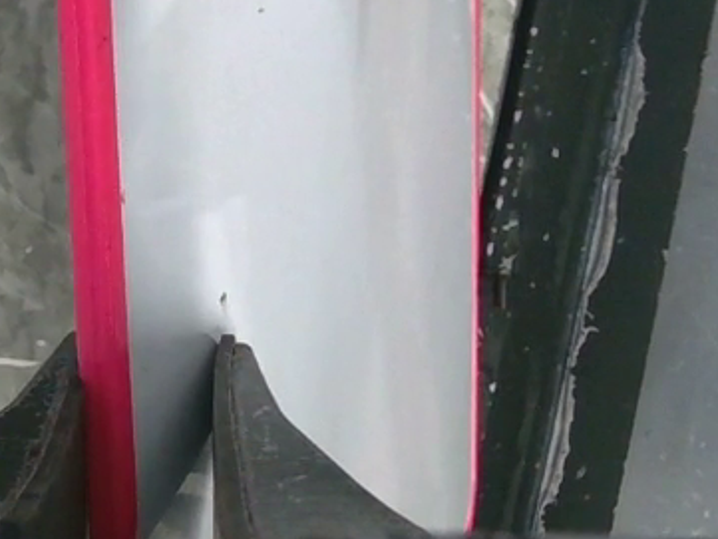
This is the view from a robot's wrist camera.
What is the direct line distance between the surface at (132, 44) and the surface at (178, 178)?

2.2 centimeters

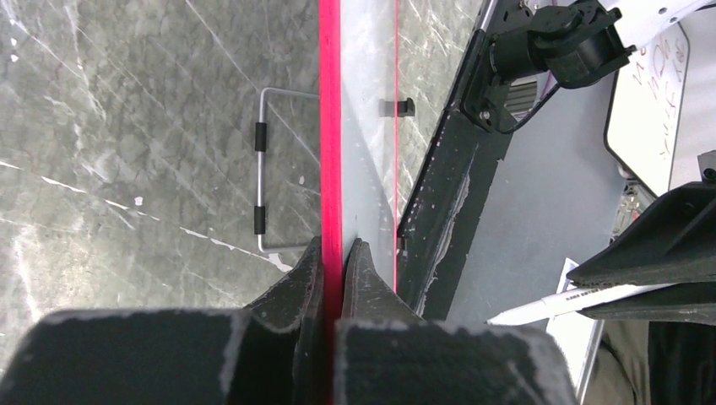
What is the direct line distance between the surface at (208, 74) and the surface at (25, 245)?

18.6 centimeters

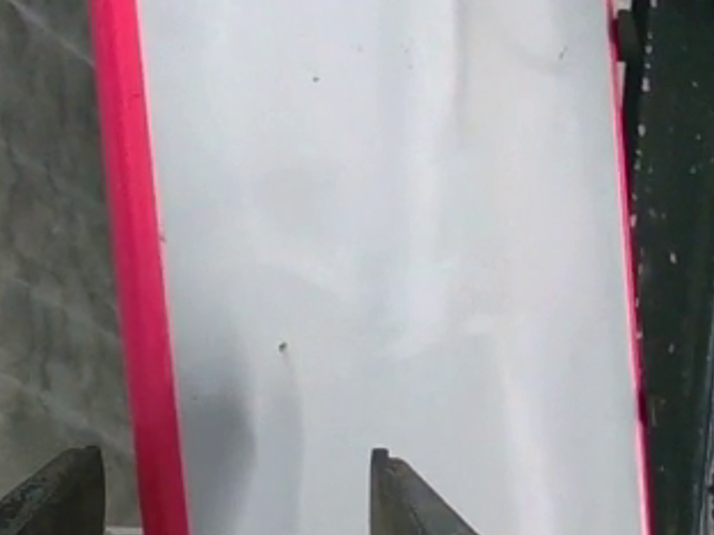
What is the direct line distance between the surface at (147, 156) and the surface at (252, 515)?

6.2 centimeters

